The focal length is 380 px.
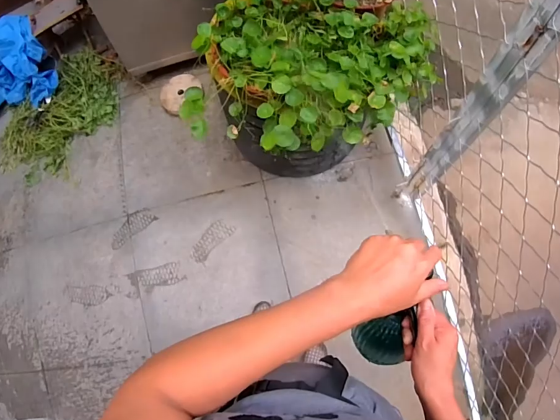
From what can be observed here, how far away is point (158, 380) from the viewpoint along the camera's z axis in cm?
31.7

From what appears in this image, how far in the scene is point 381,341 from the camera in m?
0.526

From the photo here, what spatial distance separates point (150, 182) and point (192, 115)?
0.743 meters

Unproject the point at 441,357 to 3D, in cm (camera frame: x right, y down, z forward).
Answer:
(19.0, 17.5, 39.9)

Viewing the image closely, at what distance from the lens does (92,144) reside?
5.409ft

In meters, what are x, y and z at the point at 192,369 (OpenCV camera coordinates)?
(-0.084, 0.148, 0.329)

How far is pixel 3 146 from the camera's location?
67.54 inches

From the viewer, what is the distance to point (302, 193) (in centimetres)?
155.7

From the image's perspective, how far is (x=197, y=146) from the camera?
1.615m

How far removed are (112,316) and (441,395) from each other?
139.9 cm

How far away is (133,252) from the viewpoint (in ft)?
4.972

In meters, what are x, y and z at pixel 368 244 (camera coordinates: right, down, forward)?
(0.094, 0.037, 0.398)

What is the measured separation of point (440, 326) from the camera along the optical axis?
42.3cm

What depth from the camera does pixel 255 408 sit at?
372 mm
